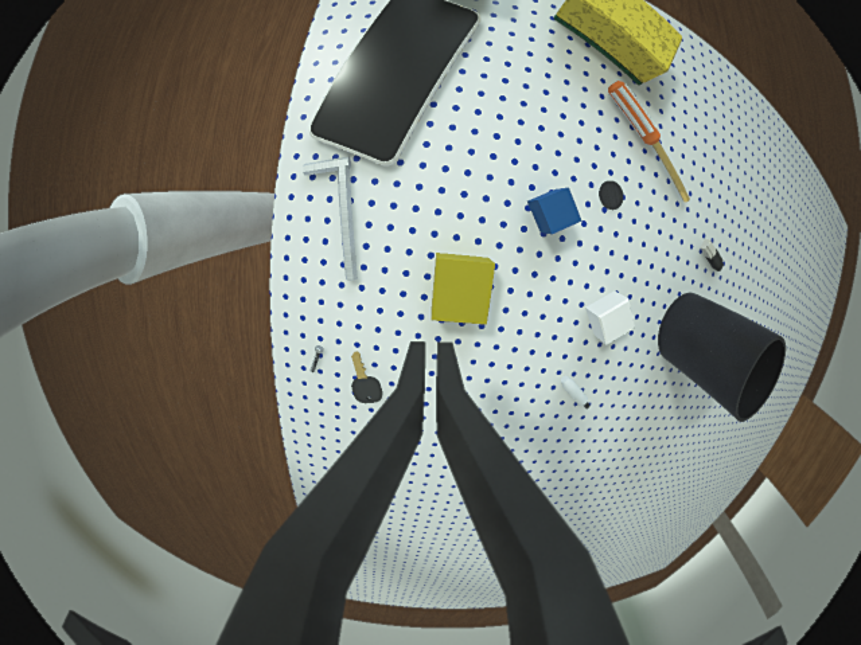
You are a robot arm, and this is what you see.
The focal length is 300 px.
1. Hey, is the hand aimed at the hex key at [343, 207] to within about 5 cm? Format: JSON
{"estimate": false}
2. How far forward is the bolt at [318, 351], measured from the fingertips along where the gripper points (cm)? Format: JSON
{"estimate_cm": 9.8}
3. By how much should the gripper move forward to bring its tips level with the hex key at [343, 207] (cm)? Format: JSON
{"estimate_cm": 10.1}
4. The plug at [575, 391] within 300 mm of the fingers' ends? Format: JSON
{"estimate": true}
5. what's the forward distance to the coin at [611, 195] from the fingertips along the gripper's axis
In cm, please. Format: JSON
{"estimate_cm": 10.9}
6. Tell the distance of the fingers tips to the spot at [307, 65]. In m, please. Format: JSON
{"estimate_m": 0.228}
